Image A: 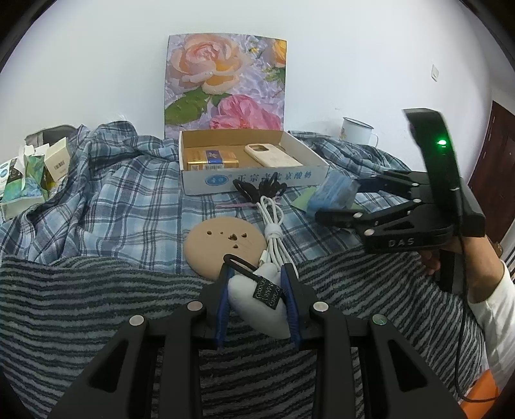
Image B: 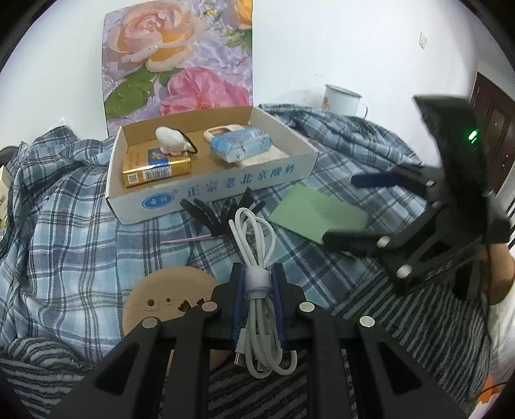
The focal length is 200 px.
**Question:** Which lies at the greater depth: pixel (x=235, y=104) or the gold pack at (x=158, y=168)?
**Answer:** pixel (x=235, y=104)

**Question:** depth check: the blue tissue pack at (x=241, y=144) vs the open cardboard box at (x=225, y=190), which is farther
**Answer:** the blue tissue pack

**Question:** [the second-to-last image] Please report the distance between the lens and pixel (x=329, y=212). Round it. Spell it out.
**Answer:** nineteen centimetres

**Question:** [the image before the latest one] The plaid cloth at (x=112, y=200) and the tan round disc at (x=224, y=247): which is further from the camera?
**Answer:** the plaid cloth

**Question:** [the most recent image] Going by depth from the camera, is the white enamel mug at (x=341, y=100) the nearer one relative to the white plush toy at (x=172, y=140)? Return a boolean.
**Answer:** false

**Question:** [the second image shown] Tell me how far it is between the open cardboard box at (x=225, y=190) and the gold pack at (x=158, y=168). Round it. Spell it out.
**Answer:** nine centimetres

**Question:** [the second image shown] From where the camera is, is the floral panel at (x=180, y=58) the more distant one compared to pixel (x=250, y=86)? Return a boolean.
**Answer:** false

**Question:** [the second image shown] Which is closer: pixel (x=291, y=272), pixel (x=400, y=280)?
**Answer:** pixel (x=400, y=280)

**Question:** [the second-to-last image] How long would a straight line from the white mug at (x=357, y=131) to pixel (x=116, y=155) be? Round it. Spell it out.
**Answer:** sixty-two centimetres

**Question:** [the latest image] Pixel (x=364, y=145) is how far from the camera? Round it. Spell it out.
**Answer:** thirty-two centimetres

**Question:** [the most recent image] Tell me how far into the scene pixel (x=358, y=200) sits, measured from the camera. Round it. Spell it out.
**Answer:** twenty-three centimetres

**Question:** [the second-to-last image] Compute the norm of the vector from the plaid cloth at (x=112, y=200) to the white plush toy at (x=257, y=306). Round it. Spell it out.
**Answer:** twenty-six centimetres

